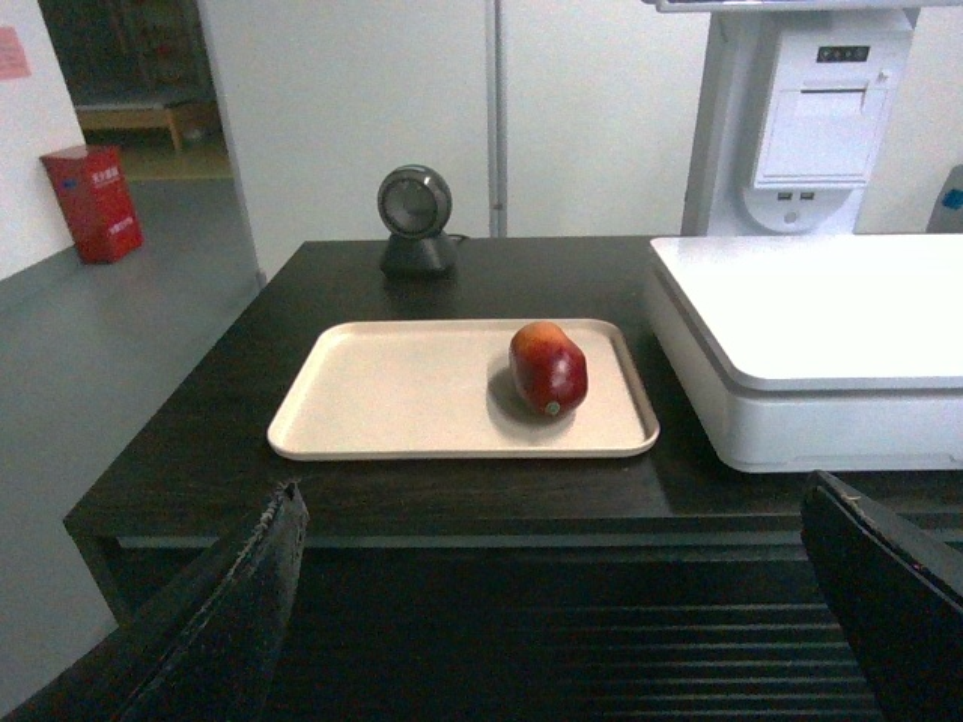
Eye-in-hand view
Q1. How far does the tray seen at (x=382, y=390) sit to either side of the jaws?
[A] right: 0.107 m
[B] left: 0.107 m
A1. B

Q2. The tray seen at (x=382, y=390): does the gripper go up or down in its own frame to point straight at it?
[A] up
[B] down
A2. B

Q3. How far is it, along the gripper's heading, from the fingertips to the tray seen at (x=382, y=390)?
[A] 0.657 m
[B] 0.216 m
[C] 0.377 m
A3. C

